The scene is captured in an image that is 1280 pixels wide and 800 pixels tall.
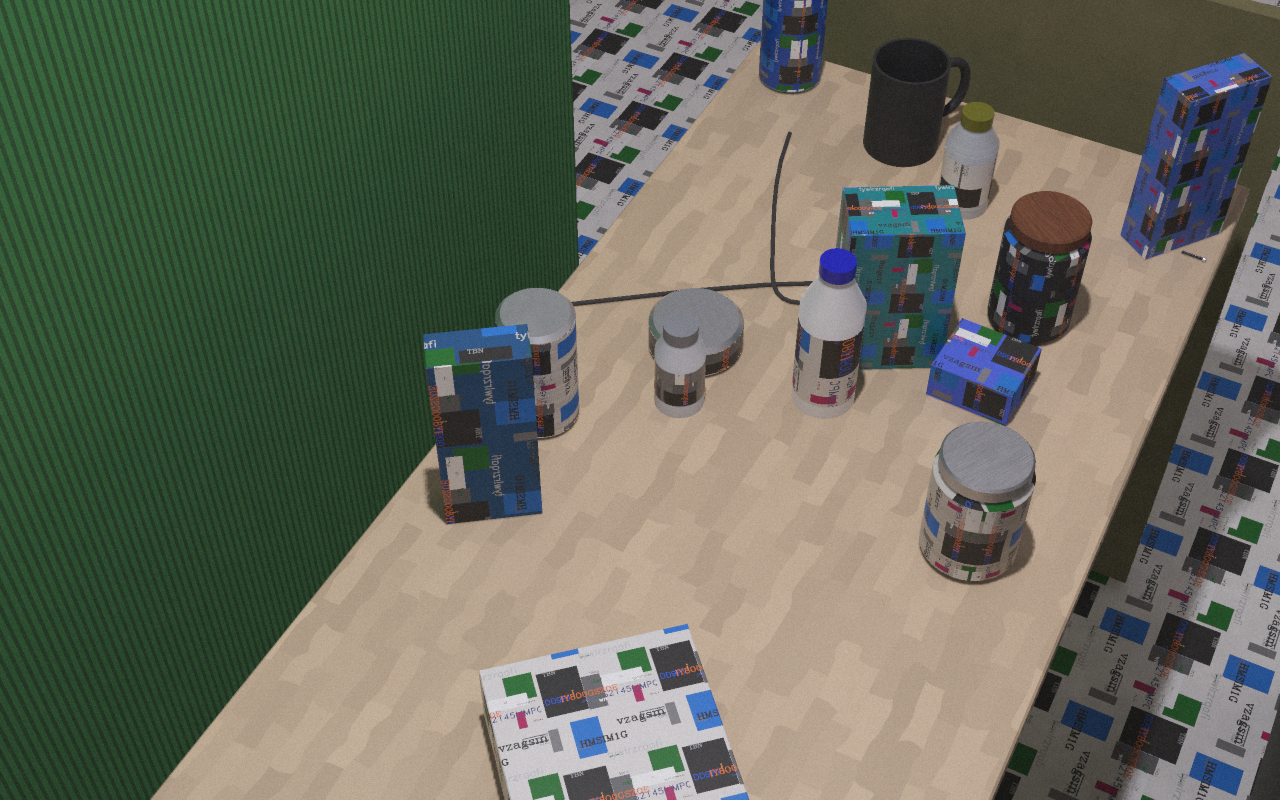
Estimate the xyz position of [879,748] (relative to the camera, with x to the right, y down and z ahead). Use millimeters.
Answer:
(176, 257, 1241)

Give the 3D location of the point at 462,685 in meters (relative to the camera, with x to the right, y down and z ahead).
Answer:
(-0.135, 0.216, 1.278)

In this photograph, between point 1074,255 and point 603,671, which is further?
point 1074,255

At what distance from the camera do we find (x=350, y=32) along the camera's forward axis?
1555 millimetres

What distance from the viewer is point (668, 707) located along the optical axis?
1.195m

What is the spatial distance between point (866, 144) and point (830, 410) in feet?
1.225

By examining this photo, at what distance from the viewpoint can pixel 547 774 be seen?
1158mm

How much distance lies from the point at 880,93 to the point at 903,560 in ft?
1.698

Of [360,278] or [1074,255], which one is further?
[360,278]

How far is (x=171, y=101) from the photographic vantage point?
1354 mm

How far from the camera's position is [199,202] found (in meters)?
1.435

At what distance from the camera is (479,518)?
138.3 cm

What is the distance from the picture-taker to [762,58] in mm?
1767

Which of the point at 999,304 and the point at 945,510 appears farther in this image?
the point at 999,304

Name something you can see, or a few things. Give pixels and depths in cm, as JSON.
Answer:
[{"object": "jar", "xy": [977, 501], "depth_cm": 127.4}]

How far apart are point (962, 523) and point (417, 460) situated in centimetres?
88.0

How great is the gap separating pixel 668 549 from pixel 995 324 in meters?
0.390

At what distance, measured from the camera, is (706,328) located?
4.886 ft
